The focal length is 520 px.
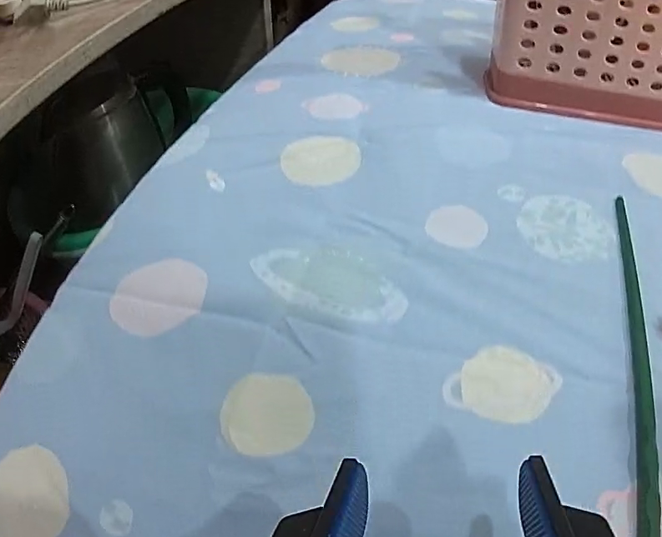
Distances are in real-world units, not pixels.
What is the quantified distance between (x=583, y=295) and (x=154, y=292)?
0.638 feet

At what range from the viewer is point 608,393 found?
0.562ft

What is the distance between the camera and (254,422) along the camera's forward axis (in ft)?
0.591

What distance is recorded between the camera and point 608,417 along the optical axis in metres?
0.165

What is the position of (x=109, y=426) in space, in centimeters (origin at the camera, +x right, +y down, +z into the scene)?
(-9.0, 5.8, 18.4)

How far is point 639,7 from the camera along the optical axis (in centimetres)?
24.9

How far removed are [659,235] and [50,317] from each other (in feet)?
1.025

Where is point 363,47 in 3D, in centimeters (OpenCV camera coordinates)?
(2.0, -18.5, 40.4)

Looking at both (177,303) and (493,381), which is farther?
(177,303)

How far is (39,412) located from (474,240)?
0.698 feet

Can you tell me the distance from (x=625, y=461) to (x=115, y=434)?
0.193 metres

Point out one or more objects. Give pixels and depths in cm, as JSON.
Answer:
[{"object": "blue planet-print tablecloth", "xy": [357, 296], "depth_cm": 21.6}, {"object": "pink utensil basket", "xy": [616, 25], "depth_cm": 26.4}]

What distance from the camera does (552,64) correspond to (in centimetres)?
30.2

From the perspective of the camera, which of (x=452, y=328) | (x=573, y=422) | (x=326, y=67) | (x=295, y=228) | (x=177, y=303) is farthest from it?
(x=326, y=67)

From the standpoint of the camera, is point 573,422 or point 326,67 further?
point 326,67

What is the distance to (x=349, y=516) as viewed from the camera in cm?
9.5

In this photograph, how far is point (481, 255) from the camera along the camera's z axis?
8.94 inches

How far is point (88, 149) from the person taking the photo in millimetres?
522
